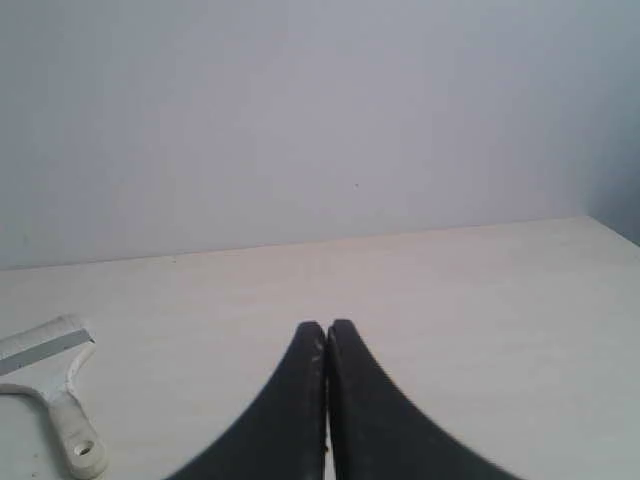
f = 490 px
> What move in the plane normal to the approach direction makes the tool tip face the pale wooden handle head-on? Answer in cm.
Left by 18 cm / down by 22 cm
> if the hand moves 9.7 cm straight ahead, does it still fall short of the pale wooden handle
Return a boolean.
True
